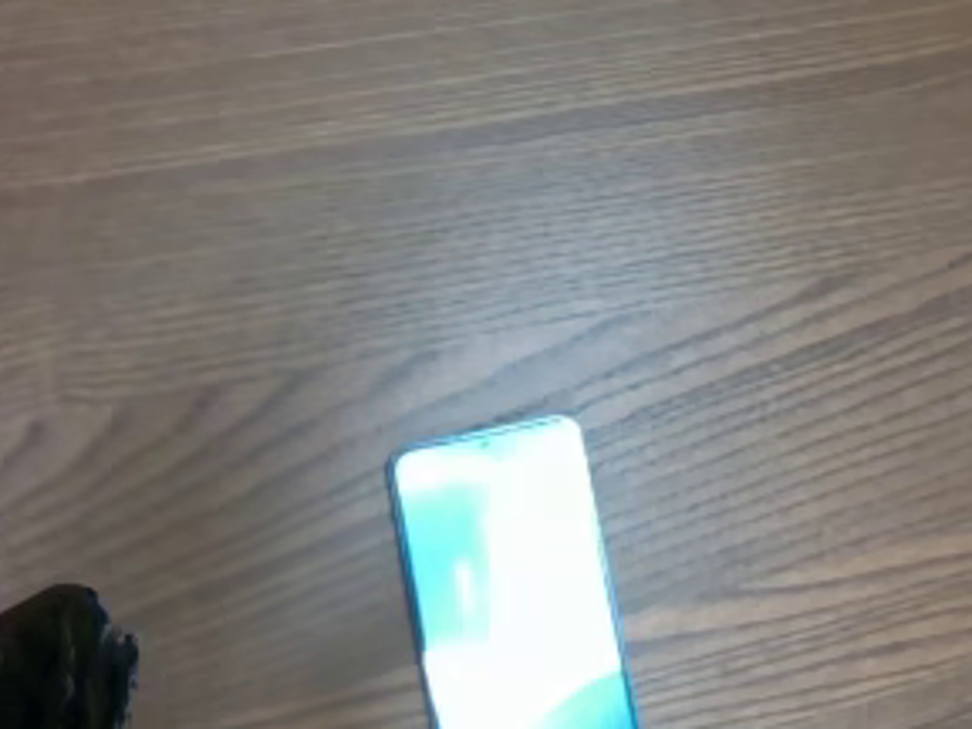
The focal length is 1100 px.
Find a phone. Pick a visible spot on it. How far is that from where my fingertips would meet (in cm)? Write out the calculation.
Where the fingertips would meet: at (643, 650), depth ≈ 9.5 cm
Phone: at (497, 514), depth ≈ 43.0 cm
Ahead = object depth - fingertip depth = 43.0 - 9.5 = 33.5 cm
Right of the fingertips ≈ -6.0 cm
Down from the fingertips ≈ 6.5 cm
Distance = sqrt(ahead^2 + right^2 + down^2) = sqrt(33.5^2 + (-6.0)^2 + 6.5^2) = 34.6 cm
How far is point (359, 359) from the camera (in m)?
0.439
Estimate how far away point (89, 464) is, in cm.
40.6
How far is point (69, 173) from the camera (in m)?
0.429
